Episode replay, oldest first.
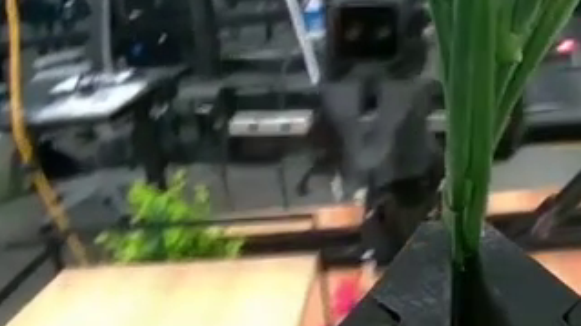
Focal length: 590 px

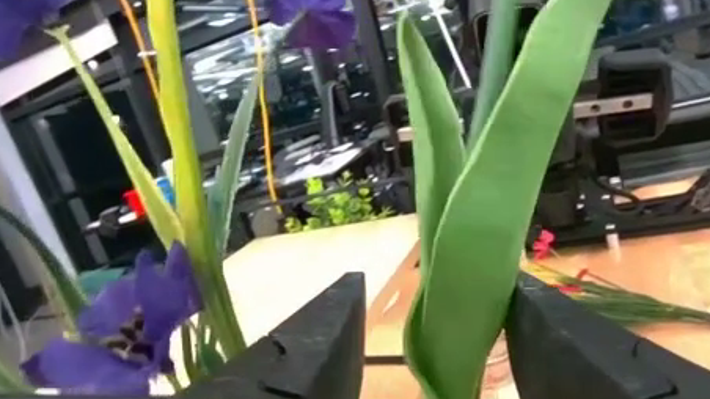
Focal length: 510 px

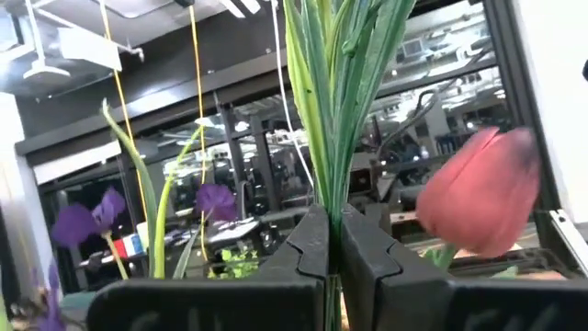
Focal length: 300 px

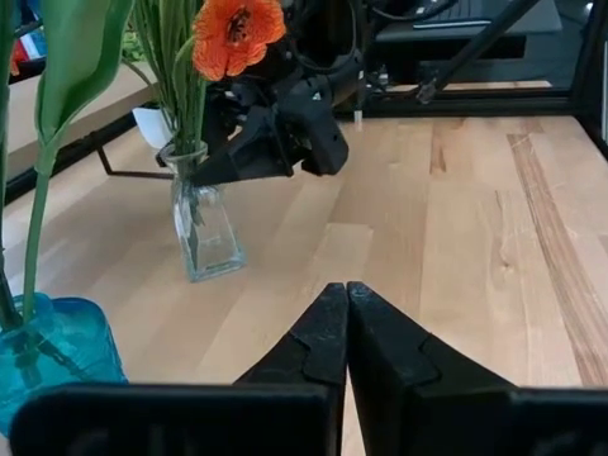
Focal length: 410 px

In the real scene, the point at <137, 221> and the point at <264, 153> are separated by 21.1 centimeters, point to point.
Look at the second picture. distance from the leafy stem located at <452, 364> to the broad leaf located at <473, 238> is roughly 2.7 centimeters
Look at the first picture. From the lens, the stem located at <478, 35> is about 8.7 centimeters away.
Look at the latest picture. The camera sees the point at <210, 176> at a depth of 31.2 centimeters.
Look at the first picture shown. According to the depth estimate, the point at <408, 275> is 8.1 centimeters from the camera.
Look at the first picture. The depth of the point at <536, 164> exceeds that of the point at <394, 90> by 56.0 centimeters.
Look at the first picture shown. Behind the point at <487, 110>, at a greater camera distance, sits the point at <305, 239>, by 65.3 centimeters.
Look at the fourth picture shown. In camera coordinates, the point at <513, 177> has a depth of 44.9 centimeters.
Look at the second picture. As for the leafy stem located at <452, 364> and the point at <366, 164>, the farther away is the point at <366, 164>.
